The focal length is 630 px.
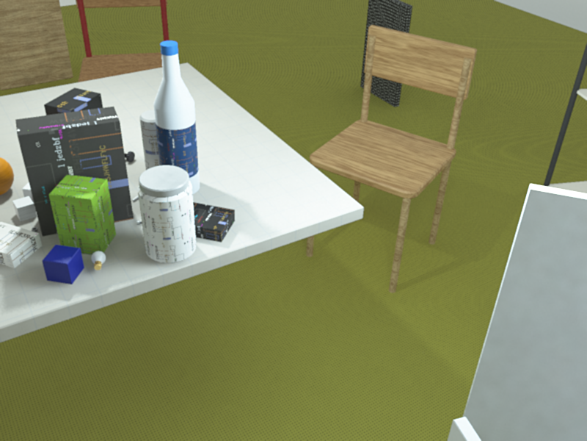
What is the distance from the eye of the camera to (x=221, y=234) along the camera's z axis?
1135 mm

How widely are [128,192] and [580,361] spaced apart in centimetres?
87.6

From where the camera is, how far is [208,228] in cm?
113.1

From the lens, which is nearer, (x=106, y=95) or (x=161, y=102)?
(x=161, y=102)

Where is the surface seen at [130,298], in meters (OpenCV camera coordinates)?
(-0.607, 0.292, 2.342)

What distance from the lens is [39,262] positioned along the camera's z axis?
1079 mm

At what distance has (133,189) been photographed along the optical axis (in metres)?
1.28

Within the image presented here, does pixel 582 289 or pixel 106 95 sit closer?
pixel 582 289

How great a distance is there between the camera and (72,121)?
1.07 metres

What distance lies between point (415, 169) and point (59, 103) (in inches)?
54.88

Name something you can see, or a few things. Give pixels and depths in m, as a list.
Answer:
- jar [166,213]: 1.022 m
- box [74,155]: 1.078 m
- bottle [176,118]: 1.163 m

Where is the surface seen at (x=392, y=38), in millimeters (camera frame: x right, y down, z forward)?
(372, -679, 2343)

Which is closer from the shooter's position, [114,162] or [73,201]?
[73,201]

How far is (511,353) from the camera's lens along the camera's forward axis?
1166 millimetres

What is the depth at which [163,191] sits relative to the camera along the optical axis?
1.00 meters

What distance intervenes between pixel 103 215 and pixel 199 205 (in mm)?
184

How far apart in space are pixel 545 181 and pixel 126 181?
51.33 inches

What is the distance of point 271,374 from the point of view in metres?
2.06
